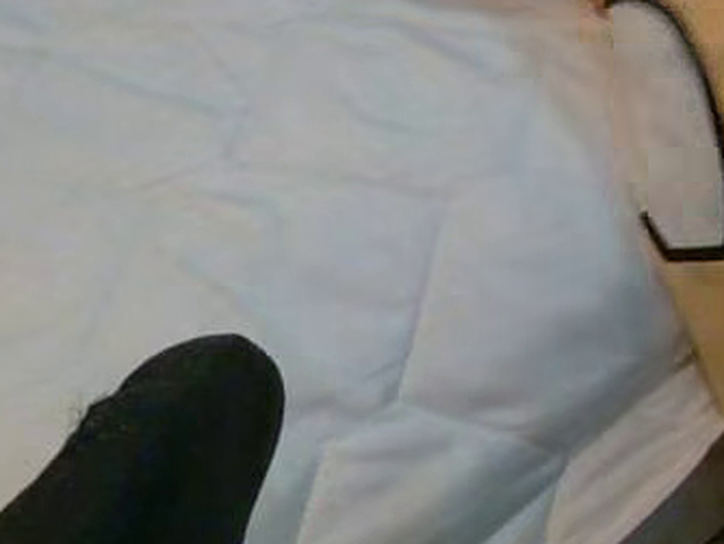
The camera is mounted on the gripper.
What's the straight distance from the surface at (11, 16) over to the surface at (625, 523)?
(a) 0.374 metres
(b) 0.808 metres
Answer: a
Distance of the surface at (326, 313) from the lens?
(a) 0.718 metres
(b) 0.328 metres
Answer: b
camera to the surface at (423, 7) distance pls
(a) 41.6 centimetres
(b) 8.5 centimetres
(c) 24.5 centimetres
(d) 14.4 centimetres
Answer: a
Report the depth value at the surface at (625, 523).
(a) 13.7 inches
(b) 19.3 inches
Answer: a
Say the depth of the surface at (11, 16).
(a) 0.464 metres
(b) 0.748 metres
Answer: a
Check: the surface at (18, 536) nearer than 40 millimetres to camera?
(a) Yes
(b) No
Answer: b
